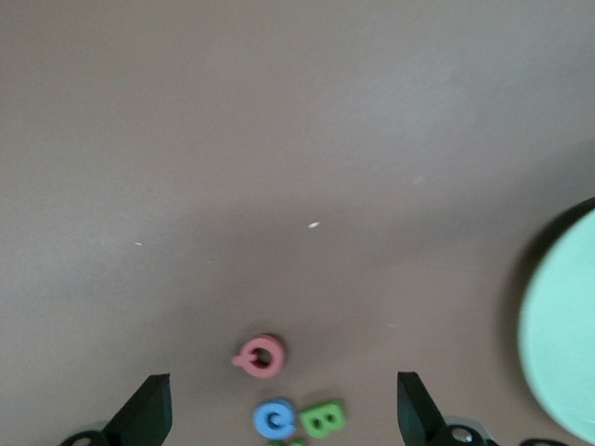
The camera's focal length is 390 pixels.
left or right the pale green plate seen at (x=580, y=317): right
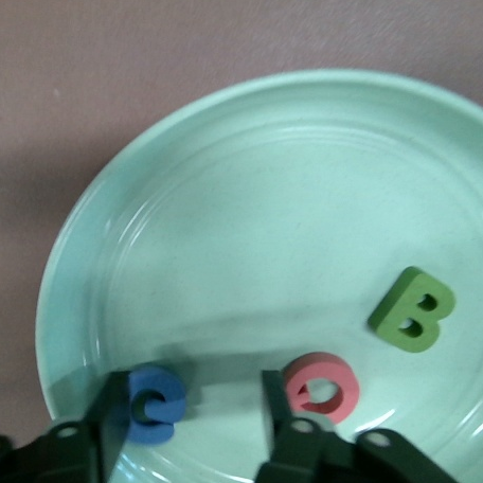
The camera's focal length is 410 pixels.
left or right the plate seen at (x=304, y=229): right
